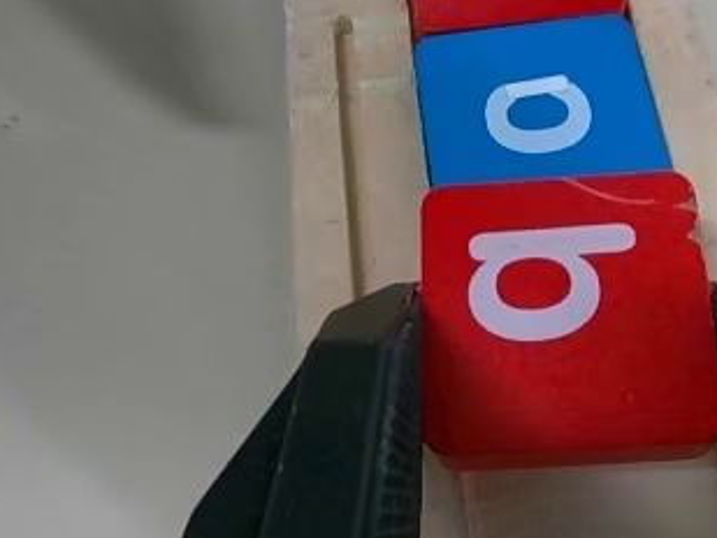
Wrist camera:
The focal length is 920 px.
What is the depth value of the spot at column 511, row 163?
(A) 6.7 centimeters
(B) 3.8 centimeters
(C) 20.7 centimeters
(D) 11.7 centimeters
(D)
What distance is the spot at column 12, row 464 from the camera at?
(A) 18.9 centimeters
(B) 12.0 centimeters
(B)
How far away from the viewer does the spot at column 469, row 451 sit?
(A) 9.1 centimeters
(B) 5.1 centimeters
(A)
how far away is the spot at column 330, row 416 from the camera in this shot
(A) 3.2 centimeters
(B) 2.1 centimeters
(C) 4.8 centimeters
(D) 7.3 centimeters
(D)
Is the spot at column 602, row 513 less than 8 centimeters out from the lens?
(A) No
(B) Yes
(A)
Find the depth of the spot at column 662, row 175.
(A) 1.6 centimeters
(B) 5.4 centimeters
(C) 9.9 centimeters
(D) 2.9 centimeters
(C)
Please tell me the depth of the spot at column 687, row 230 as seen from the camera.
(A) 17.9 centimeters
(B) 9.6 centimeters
(B)
